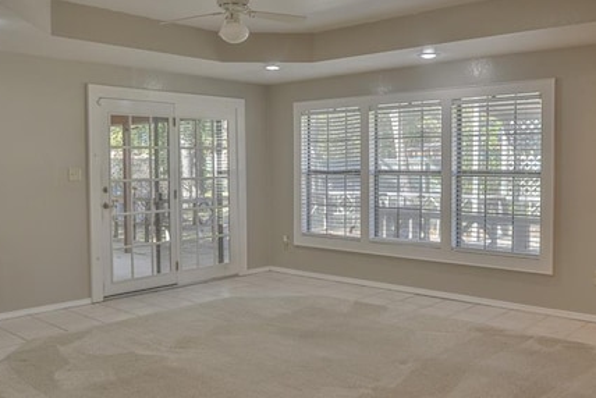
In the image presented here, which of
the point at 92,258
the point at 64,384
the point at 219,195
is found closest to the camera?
the point at 64,384

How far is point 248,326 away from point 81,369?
4.42 feet

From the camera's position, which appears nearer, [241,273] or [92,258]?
[92,258]

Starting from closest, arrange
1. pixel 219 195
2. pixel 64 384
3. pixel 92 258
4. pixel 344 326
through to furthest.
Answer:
pixel 64 384 → pixel 344 326 → pixel 92 258 → pixel 219 195

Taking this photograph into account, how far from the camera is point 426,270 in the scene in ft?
18.7

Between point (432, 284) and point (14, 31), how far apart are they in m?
4.16

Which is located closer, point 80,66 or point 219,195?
point 80,66

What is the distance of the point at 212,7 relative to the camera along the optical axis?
175 inches

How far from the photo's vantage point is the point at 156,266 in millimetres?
6054

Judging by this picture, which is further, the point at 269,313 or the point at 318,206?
the point at 318,206

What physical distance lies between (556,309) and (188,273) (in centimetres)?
364

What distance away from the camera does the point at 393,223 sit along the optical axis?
5985 millimetres

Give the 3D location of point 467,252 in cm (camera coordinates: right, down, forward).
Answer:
(155, 49, 536)

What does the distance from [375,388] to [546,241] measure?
7.80 ft

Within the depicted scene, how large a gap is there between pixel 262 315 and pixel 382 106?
7.99 ft

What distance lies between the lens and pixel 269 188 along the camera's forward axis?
7.10 meters

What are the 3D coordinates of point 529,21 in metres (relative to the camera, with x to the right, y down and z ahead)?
(1.65, -1.27, 4.11)

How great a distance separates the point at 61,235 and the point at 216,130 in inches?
79.9

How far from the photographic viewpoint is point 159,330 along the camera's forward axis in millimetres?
4563

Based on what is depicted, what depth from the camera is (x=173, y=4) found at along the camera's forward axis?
440 cm

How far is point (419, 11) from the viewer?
4651 mm

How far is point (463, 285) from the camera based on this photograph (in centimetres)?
546

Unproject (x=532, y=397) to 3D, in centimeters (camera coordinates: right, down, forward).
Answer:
(128, 108, 319)
